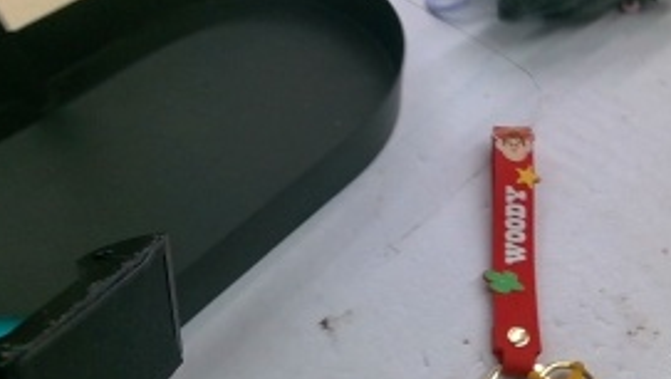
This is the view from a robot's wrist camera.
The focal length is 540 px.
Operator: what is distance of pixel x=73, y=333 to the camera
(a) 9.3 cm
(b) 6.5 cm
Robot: b
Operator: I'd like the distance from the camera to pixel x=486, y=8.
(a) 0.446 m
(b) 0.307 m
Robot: b
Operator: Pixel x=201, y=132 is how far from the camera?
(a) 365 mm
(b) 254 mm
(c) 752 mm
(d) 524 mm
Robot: b
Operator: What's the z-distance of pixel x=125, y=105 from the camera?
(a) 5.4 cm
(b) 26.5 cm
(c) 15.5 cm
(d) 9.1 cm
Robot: b
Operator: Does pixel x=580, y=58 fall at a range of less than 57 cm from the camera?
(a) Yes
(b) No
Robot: a
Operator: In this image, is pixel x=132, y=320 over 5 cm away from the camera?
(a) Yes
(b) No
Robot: a
